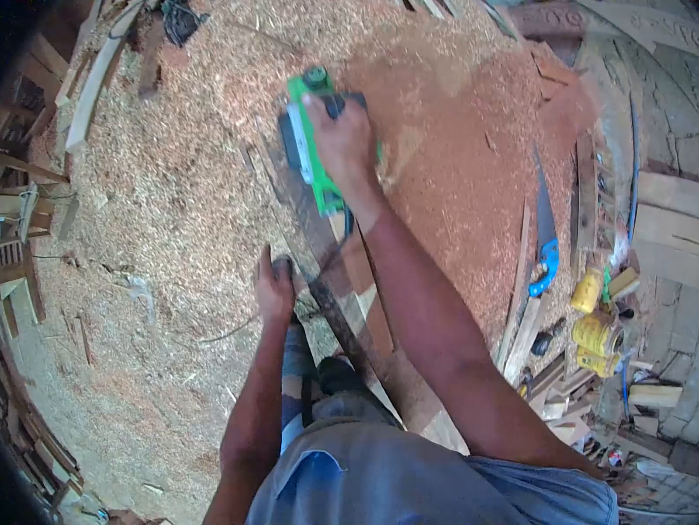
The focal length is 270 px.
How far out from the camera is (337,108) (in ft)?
0.998

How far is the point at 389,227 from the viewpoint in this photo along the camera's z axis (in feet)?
0.998

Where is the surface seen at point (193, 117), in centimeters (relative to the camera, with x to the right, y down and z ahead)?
(-40.6, -36.5, 52.5)

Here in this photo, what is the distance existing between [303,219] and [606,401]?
2.159 metres

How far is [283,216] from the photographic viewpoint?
2.675 ft

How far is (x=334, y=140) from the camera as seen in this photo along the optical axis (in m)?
0.303

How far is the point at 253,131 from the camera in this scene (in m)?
0.489

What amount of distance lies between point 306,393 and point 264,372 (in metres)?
0.246

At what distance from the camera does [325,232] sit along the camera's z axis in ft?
1.673

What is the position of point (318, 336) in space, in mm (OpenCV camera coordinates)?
(-154, 361, 1274)

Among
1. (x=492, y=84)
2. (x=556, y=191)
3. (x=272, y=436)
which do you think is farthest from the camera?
(x=556, y=191)

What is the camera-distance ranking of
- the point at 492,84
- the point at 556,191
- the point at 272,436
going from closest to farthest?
the point at 272,436 < the point at 492,84 < the point at 556,191

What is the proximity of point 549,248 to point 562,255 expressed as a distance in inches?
2.77

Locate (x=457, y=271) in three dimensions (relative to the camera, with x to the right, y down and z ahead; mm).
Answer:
(245, 20, 578)

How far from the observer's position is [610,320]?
60.4 cm

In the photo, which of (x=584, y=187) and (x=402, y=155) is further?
(x=584, y=187)

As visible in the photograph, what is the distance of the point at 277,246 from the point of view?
1.175 m

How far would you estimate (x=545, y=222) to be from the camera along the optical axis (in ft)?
1.913

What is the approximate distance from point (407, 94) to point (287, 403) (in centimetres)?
70.9

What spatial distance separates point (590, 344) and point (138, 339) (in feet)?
6.551

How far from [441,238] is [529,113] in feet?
1.402

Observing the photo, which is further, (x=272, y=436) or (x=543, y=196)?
(x=543, y=196)
